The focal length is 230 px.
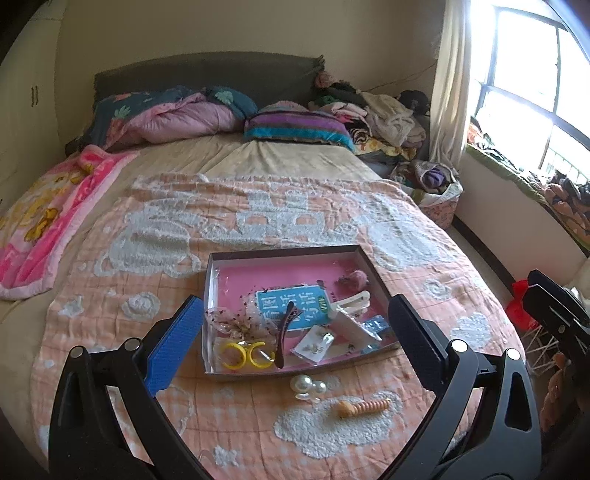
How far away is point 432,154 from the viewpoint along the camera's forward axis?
153.1cm

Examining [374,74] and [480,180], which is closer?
[480,180]

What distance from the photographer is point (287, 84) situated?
1.647m

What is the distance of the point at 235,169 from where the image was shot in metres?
0.792

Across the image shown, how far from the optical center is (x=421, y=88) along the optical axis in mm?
1564

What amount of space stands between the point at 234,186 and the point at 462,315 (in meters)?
0.686

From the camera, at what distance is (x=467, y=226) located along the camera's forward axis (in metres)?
1.472

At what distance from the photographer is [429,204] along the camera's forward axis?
4.412 feet

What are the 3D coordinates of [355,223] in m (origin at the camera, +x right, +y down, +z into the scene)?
(0.164, -0.031, 0.593)

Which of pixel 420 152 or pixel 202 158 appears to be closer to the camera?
pixel 202 158

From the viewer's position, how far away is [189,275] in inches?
15.17

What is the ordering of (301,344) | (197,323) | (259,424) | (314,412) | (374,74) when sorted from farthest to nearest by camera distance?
(374,74)
(301,344)
(314,412)
(259,424)
(197,323)

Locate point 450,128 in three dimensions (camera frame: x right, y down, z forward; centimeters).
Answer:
(126.2, -86.1, 136.8)

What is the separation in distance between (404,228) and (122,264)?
2.353 ft

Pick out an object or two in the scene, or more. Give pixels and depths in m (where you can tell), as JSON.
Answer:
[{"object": "shallow box", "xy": [284, 252], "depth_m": 0.430}, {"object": "blue card", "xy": [295, 305]}, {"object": "beige spiral clip", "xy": [363, 406], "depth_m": 0.229}, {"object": "dark hair clip", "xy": [281, 342], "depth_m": 0.280}, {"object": "pearl clip", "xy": [308, 386], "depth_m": 0.236}]

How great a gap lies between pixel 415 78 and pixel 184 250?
2.378 m

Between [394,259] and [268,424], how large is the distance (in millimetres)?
422

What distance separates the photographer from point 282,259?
43.3 centimetres
